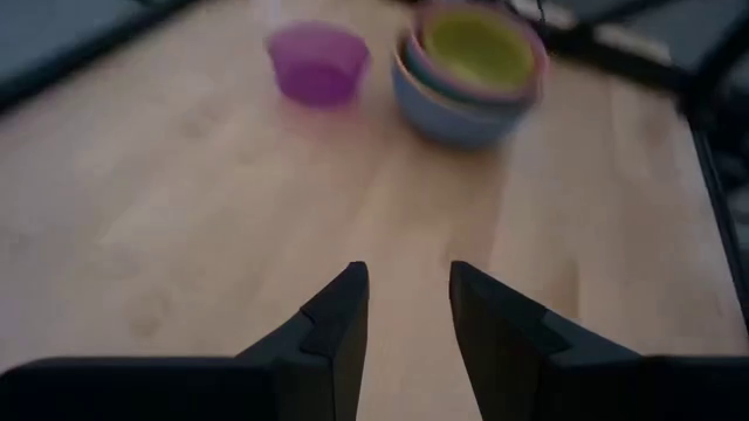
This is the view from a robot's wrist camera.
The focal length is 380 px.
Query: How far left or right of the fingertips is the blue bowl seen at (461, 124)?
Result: 7.5 centimetres right.
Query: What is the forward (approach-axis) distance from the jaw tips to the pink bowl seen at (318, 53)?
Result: Around 43.3 centimetres.
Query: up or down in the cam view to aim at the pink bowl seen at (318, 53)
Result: Up.
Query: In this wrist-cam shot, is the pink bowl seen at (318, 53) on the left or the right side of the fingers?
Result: Left.
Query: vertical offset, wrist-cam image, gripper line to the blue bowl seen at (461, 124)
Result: 0.9 centimetres up.
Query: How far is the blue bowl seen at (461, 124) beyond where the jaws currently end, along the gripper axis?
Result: Around 29.8 centimetres.
